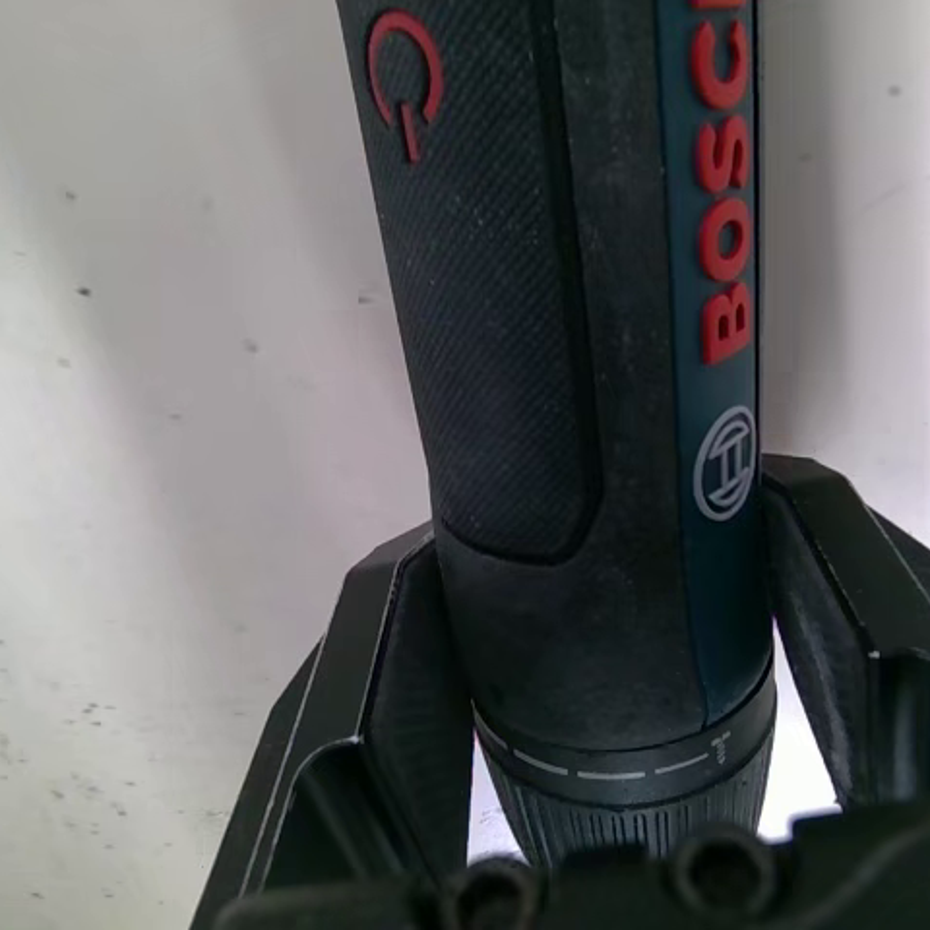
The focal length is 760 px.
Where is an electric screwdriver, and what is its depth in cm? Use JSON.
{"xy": [558, 146], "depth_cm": 5.9}
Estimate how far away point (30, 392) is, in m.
0.111
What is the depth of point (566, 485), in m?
0.069
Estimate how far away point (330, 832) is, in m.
0.063
